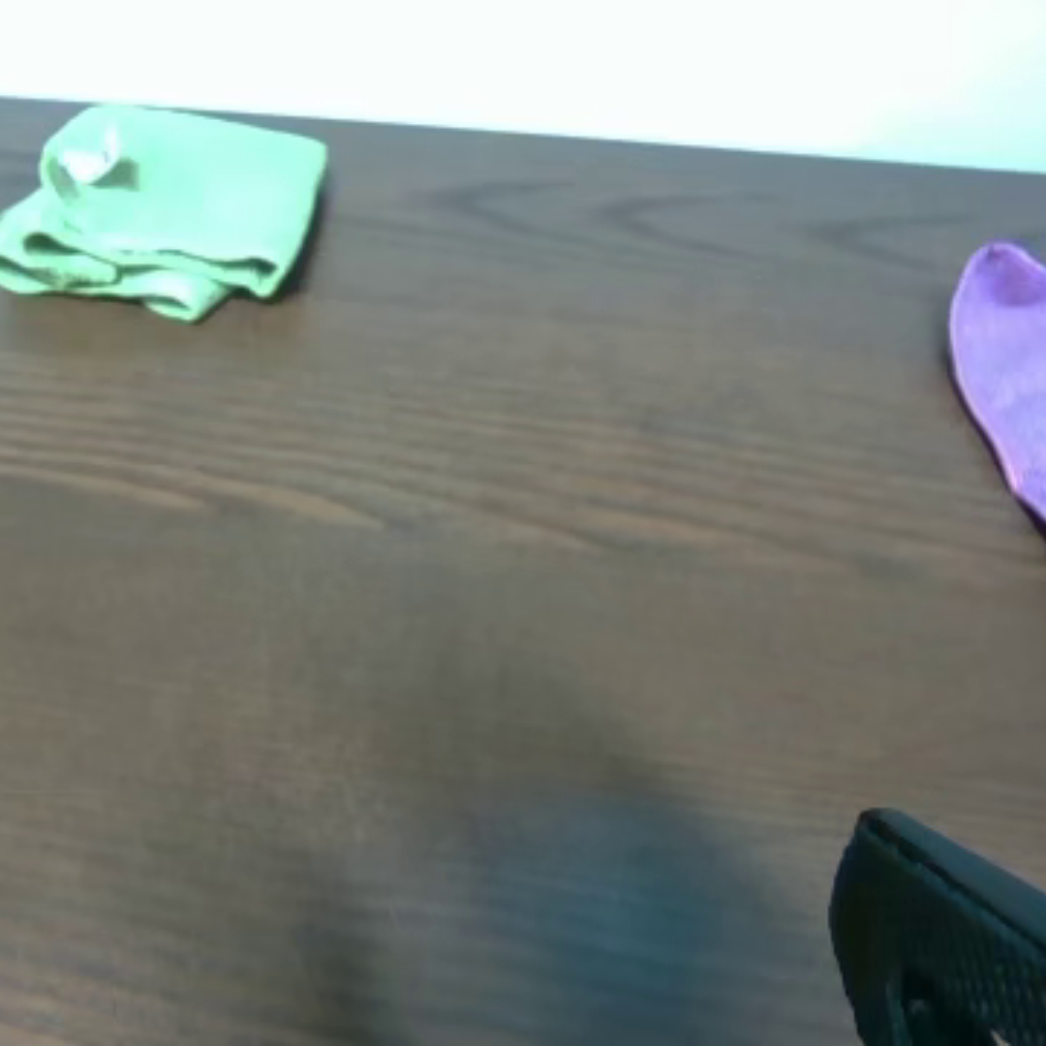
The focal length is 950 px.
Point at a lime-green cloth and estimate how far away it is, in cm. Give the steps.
Location: (167, 213)
Edges: (36, 192), (302, 237)
Apparent size = sqrt((302 - 36)^2 + (237 - 192)^2) = 270 px
Real size: about 11.9 cm
Distance from the camera = focal length * real size / apparent size = 950 * 11.9 / 270 = 41.9 cm
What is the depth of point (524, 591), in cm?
30.6
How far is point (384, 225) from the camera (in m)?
0.48
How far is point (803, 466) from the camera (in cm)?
35.6
